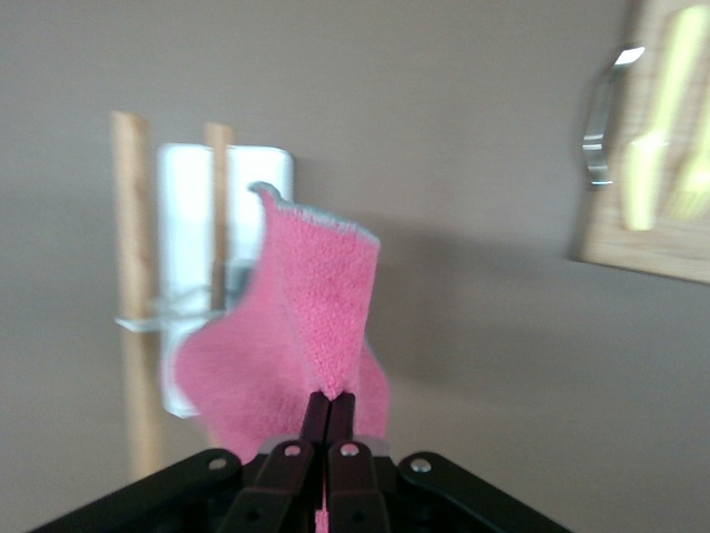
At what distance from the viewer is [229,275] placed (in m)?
0.277

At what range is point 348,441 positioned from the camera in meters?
0.124

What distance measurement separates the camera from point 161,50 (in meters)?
0.355

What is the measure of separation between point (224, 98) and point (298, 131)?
6.8 cm

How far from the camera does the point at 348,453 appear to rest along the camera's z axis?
11.8 cm

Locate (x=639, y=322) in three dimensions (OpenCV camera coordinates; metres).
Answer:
(0.255, 0.047, 0.387)

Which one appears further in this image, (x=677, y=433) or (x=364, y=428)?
(x=677, y=433)

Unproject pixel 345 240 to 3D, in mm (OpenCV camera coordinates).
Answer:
(-5, -12, 163)

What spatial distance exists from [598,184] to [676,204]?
2.60 inches

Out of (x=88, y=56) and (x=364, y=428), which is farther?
(x=88, y=56)

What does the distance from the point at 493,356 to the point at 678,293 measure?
0.176 metres

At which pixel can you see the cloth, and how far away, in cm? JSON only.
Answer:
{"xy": [302, 322], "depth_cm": 16.3}

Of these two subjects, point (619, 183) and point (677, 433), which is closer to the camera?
point (619, 183)

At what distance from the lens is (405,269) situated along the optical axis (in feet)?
1.248

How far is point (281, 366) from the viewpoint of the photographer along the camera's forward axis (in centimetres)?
17.7

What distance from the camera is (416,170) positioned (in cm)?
36.9

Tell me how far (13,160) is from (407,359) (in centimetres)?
38.4

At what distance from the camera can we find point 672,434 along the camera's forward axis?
40.1 centimetres
